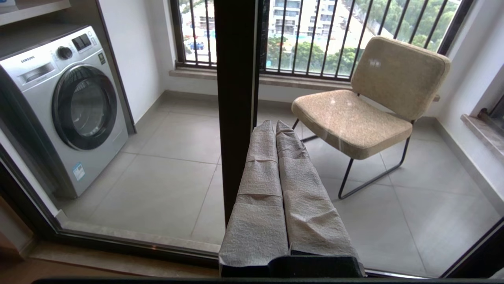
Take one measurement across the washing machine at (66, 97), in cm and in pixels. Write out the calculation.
True size: about 81.2 cm
Endpoints: (34, 27), (101, 170)
Size in pixels = sqrt((101 - 34)^2 + (170 - 27)^2) = 158 px
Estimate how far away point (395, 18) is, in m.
1.851
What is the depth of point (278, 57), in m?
2.144
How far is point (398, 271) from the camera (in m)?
1.207
